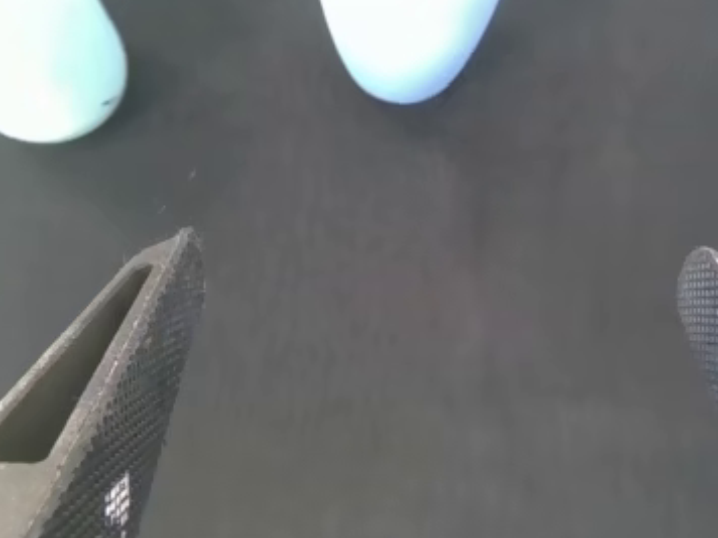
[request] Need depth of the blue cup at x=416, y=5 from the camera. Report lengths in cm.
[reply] 21.7 centimetres
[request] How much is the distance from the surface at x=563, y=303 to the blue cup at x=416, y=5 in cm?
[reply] 13.0 centimetres
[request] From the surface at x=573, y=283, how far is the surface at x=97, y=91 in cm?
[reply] 21.1 centimetres
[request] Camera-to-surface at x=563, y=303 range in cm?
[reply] 26.7 centimetres
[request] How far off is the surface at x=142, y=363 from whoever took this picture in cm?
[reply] 9.9 centimetres
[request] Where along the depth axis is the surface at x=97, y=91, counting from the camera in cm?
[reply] 27.5 centimetres
